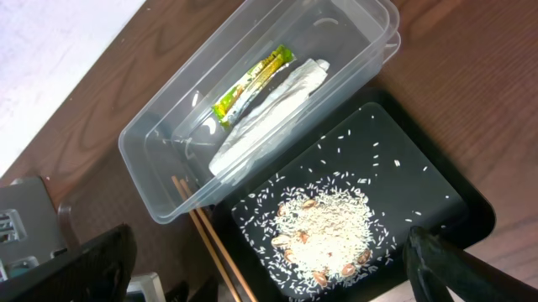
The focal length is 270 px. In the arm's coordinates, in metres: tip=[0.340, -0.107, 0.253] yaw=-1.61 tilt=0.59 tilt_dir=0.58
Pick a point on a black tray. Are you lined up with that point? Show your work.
Black tray: pixel (432, 191)
Where the gripper would land: (343, 186)
Gap right in the picture ≈ 0.096 m
Gap up in the picture ≈ -0.002 m
Picture right, in the arm's axes = (cos(yaw), sin(yaw)) = (cos(-1.61), sin(-1.61)) = (-0.039, -0.999)
Picture up, in the arm's axes = (-sin(yaw), cos(yaw)) = (0.999, -0.039)
Move = gap right × picture right + gap up × picture up = 0.096 × (-0.039, -0.999) + (-0.002) × (0.999, -0.039) = (-0.006, -0.096) m
Target = tip + move = (0.340, -0.107) + (-0.006, -0.096) = (0.334, -0.203) m
Length of the move = √((-0.006)² + (-0.096)²) = 0.096 m
Lined up (within 0.02 m)? 0.096 ≥ 0.02, so no
